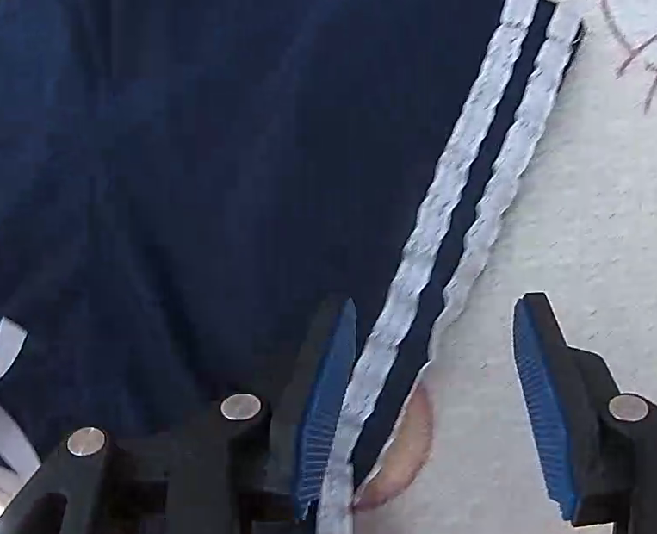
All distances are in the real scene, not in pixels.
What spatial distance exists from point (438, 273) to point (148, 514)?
0.11m

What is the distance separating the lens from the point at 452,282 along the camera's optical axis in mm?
154

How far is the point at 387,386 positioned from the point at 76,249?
0.451 feet

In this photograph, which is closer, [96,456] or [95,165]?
[96,456]

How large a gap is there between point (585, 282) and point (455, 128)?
0.06m

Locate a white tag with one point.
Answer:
[4, 350]

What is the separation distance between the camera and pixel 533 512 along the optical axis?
5.82 inches

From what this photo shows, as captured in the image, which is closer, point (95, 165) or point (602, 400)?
point (602, 400)

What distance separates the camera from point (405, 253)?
0.516ft

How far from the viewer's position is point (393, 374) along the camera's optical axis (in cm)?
15.7

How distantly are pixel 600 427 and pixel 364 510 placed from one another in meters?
0.11

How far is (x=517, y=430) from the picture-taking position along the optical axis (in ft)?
0.50

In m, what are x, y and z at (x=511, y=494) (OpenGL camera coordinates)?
(0.054, -0.074, -0.151)

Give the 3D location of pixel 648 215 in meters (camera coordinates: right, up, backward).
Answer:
(0.096, 0.013, -0.139)

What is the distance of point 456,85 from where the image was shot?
15.5 centimetres

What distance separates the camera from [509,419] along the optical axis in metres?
0.15

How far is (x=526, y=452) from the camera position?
0.15m

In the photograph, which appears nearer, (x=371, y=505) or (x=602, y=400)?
(x=602, y=400)
